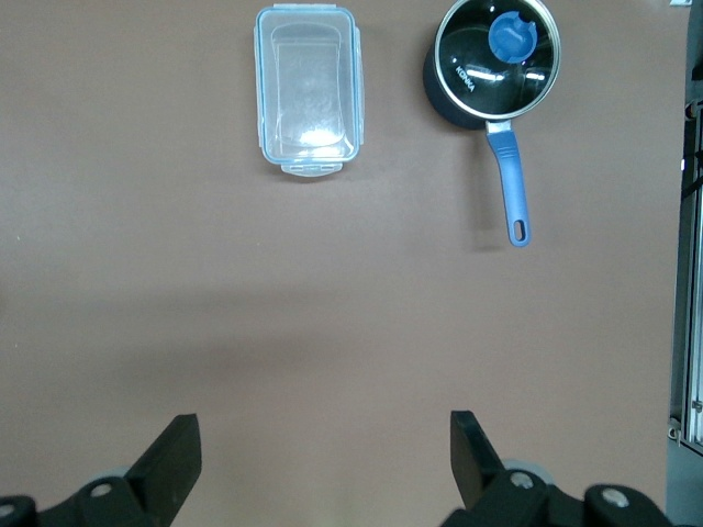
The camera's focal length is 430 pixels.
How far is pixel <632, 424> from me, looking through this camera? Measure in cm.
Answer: 70.5 cm
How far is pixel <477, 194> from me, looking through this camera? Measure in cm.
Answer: 65.5 cm
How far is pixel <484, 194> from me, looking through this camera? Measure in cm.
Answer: 65.5 cm
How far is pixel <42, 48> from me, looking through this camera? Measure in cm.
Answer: 59.7 cm
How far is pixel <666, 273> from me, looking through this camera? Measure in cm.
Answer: 68.4 cm
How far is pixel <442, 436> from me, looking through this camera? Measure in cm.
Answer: 68.5 cm
